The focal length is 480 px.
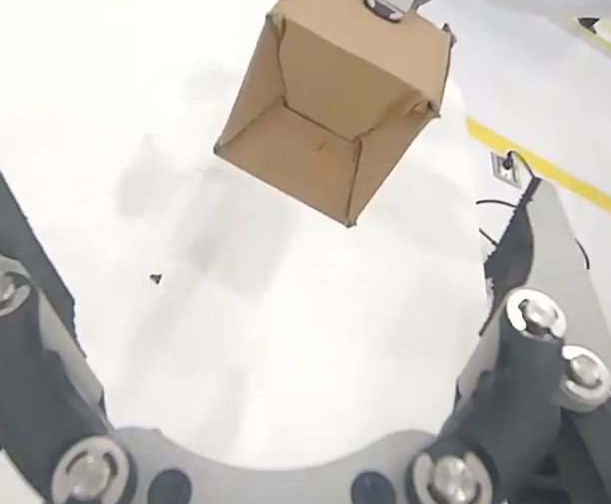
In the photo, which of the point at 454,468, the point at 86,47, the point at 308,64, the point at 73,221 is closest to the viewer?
the point at 454,468

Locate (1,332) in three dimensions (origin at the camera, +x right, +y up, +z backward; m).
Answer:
(-0.045, -0.012, -0.071)

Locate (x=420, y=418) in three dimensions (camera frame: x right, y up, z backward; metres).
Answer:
(0.086, -0.123, -0.392)

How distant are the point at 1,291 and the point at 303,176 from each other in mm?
168

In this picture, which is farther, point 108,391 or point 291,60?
point 108,391

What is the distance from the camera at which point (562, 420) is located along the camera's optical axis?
8.4 centimetres

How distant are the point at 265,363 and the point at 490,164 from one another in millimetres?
1621

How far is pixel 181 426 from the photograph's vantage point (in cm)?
30.0

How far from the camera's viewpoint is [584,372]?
0.084 m

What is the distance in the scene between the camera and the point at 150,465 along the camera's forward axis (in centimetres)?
6.5

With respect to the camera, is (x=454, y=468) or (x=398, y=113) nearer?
(x=454, y=468)

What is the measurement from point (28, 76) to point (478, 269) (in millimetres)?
452

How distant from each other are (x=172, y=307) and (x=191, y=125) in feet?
0.533

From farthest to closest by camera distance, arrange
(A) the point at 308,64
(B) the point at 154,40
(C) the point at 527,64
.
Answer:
(C) the point at 527,64, (B) the point at 154,40, (A) the point at 308,64

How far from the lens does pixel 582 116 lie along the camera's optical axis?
2290 mm

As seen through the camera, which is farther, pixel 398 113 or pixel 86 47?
pixel 86 47

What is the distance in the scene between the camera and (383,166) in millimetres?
213

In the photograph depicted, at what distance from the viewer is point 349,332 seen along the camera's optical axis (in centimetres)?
39.2

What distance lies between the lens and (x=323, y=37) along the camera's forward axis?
174mm

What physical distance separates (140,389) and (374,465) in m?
0.259

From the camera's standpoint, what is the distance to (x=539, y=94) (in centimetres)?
221.1

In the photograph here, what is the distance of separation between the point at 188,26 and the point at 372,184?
1.104 feet

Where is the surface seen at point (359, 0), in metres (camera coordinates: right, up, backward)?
(0.026, 0.116, -0.207)
